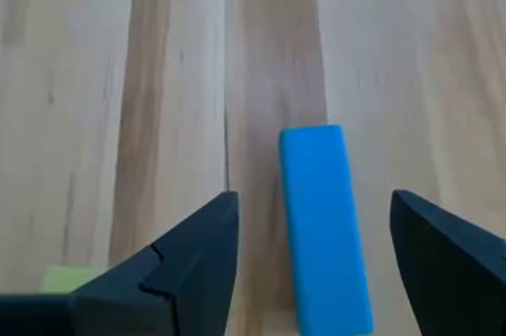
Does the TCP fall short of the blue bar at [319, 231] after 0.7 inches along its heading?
yes
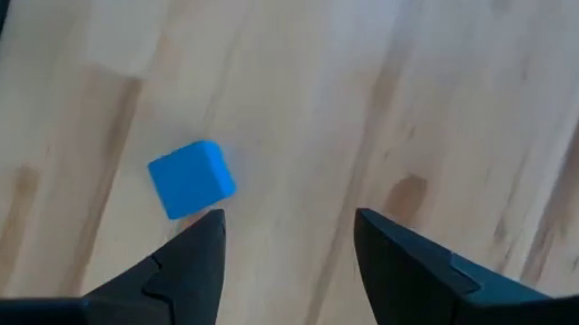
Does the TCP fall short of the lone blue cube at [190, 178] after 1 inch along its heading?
yes
